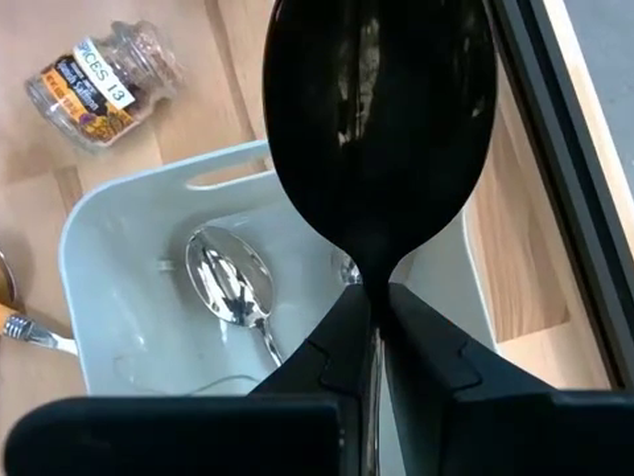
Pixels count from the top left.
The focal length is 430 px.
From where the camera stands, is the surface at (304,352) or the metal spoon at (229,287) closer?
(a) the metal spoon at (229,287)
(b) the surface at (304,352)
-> (b)
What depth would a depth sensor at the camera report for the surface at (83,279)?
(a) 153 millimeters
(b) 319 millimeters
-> (a)
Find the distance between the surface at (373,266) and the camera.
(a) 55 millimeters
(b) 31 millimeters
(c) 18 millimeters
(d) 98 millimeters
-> (d)
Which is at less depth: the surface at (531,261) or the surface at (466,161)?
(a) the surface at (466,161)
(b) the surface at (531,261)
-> (a)
